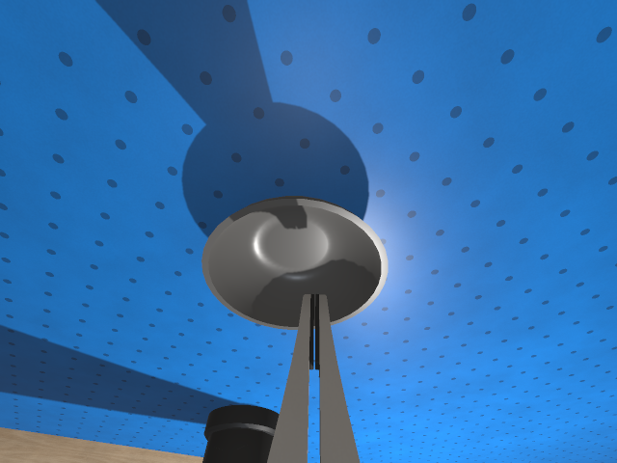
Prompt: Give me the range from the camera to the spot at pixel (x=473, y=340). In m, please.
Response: ~0.207 metres

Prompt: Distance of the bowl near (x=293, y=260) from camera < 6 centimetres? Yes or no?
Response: No

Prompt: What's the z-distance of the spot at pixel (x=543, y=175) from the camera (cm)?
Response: ~12.1 centimetres

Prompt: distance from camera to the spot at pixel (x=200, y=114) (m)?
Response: ~0.104 metres

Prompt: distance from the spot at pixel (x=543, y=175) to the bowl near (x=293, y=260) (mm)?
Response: ~131 millimetres

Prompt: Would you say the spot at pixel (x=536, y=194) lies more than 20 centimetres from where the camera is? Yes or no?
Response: No

